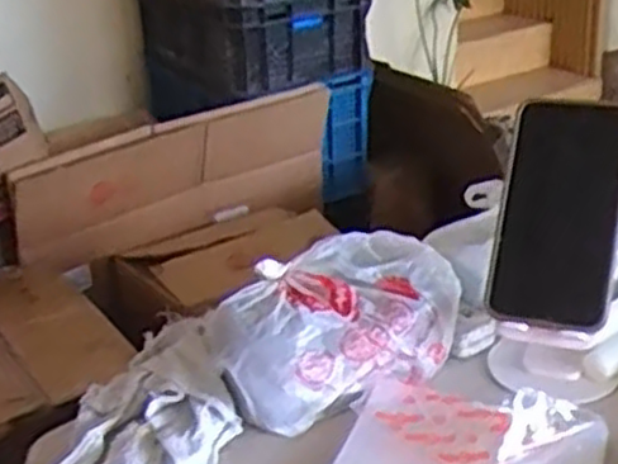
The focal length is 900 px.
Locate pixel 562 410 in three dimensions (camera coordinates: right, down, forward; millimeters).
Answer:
(165, 116, 585)

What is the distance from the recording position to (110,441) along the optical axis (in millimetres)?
599

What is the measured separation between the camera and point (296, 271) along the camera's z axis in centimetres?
68.6

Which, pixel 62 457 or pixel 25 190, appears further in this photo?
pixel 25 190

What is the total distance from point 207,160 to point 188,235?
6.75 inches

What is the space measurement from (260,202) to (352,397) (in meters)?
1.550

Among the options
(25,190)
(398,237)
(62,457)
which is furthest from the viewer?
(25,190)

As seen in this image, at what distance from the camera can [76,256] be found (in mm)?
1790

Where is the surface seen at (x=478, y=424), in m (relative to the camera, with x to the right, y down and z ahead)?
(0.112, 0.127, 0.593)

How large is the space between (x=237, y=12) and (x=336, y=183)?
0.495 m

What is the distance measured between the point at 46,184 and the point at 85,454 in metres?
1.217

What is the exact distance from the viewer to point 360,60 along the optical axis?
233.4cm

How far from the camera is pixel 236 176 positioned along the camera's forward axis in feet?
6.899

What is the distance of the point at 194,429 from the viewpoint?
1.956 feet

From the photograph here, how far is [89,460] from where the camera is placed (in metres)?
0.589

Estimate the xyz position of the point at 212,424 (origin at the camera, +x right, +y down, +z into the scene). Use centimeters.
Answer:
(-6.5, 12.9, 60.5)

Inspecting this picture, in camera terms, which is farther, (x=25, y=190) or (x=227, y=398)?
(x=25, y=190)

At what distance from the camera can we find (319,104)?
2200mm

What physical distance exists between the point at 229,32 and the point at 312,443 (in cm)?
165.0

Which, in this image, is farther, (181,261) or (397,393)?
(181,261)

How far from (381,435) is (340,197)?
5.920 ft

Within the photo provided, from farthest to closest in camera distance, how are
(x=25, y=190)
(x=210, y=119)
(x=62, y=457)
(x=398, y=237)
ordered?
(x=210, y=119) → (x=25, y=190) → (x=398, y=237) → (x=62, y=457)

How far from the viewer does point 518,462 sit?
556 millimetres
